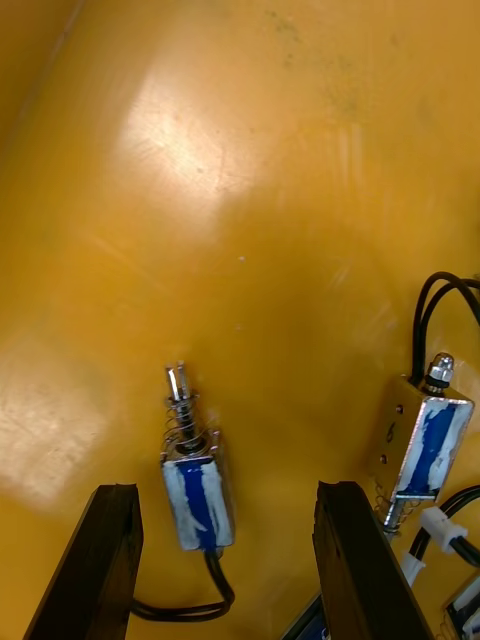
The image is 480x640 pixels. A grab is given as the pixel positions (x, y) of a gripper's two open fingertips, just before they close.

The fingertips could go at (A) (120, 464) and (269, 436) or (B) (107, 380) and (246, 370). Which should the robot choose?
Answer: A

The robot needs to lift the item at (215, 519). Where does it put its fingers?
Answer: [[129, 460], [260, 439]]

